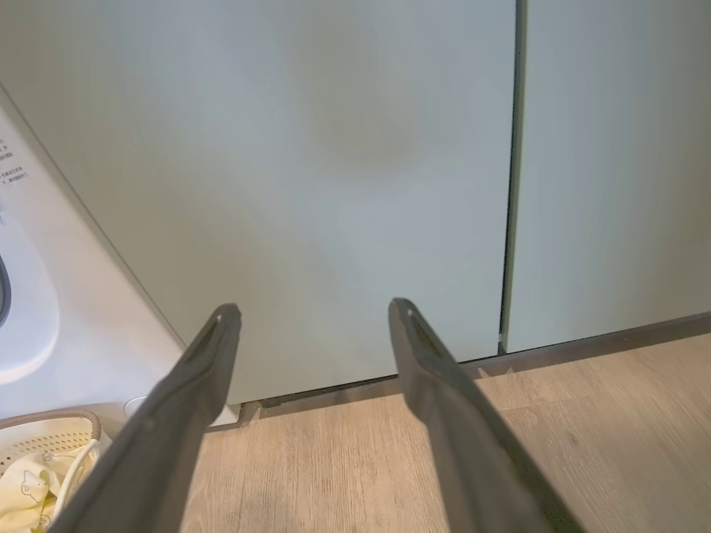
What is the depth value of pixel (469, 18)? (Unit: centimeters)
28.8
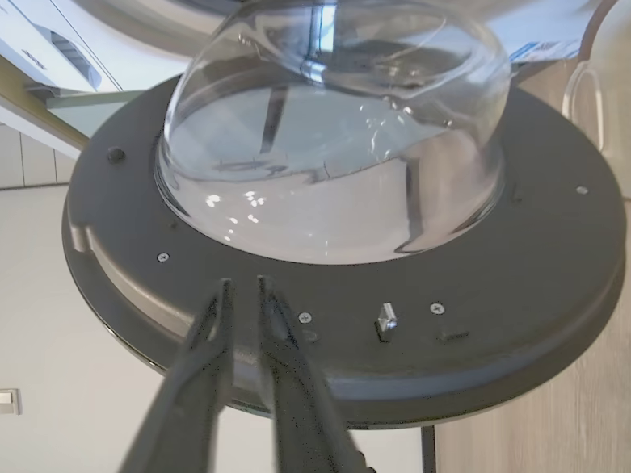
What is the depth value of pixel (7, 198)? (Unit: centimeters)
140.1
